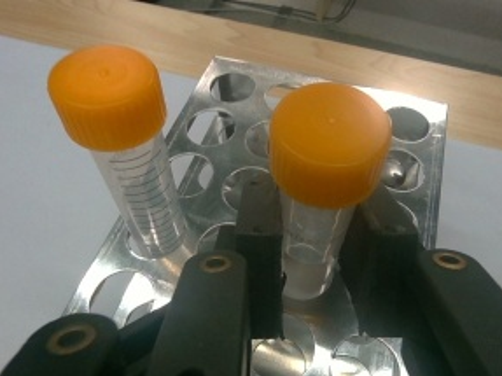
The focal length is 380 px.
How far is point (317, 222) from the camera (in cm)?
7.4
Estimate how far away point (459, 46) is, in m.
1.420
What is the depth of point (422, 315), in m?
0.072
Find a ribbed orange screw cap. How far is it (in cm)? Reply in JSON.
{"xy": [104, 79], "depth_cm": 7.3}
